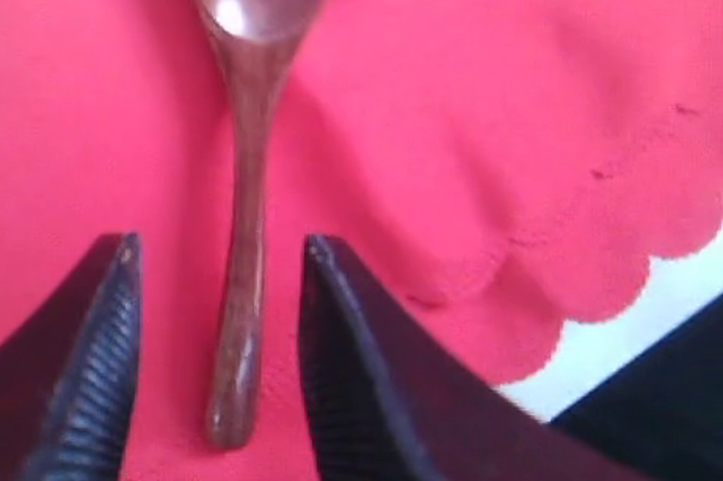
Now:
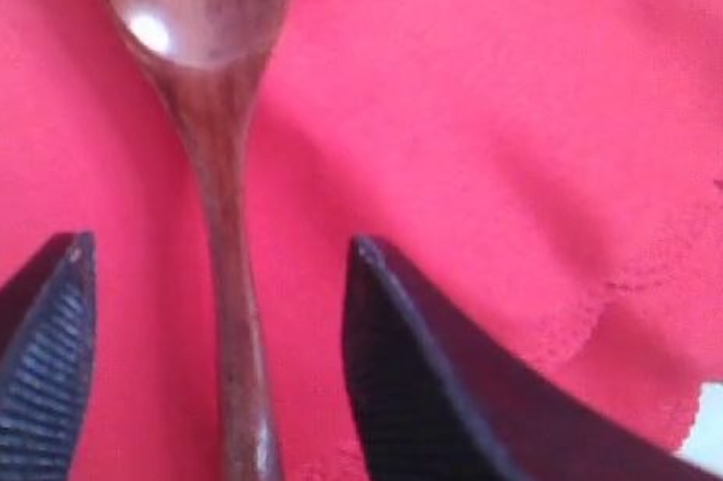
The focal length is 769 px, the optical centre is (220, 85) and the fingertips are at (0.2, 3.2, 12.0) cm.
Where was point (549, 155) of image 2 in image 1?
[483, 139]
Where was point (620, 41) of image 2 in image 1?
[544, 60]
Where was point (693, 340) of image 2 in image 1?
[562, 286]
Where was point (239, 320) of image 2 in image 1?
[250, 240]
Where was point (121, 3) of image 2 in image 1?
out of view
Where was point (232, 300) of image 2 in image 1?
[247, 223]
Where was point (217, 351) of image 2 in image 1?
[228, 267]
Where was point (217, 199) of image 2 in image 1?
[248, 145]
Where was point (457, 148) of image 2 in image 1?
[420, 125]
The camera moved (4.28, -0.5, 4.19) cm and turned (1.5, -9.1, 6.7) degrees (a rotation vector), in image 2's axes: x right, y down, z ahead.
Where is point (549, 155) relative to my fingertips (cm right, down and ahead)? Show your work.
Match in image 1: (483, 139)
Lens distortion: small
Corrected for the turn = (483, 139) rotated by (-1.5, 9.1, -6.7) degrees = (635, 123)
Disparity in x = 635 - 549 = 86 px
Pixels from centre = 635 - 220 = 415 px
Depth = (focal length × move right - pixels from centre × move ahead) / disparity = (769 × 4.28 - 415 × 4.19) / 86 = (3291.32 - 1738.85) / 86 = 1552.47 / 86 = 18.1 cm
Right of the camera = (x - centre x) × depth / focal length = (549 - 220) × 18.1 / 769 = 7.7 cm
Down from the camera = (y - centre y) × depth / focal length = (155 - 85) × 18.1 / 769 = 1.6 cm
Offset = (right, down, depth) - fingertips = (7.7, 1.6, 18.1) - (0.2, 3.2, 12.0) = (7.5, -1.6, 6.1) cm
Between the fingers? no
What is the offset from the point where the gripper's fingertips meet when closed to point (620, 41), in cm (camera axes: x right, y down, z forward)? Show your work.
Match in image 1: (544, 60)
Lens distortion: small
Corrected for the turn = (544, 60) rotated by (-1.5, 9.1, -6.7) degrees = (694, 31)
Disparity in x = 694 - 620 = 74 px
Pixels from centre = 694 - 220 = 474 px
Depth = (focal length × move right - pixels from centre × move ahead) / disparity = (769 × 4.28 - 474 × 4.19) / 74 = (3291.32 - 1986.06) / 74 = 1305.26 / 74 = 17.6 cm
Right of the camera ≈ 9.0 cm
Down from the camera ≈ -1.0 cm
Offset = (right, down, depth) - fingertips = (9.0, -1.0, 17.6) - (0.2, 3.2, 12.0) = (8.8, -4.2, 5.6) cm
Between the fingers? no
